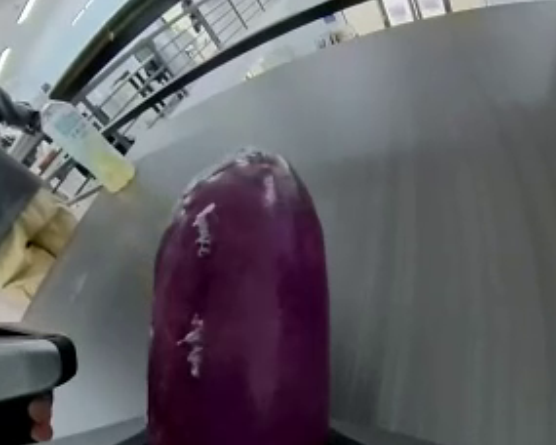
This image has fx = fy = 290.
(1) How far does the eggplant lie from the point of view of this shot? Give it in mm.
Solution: 58
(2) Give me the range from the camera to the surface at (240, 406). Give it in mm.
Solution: 61
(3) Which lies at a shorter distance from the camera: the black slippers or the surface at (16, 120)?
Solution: No black slippers in view
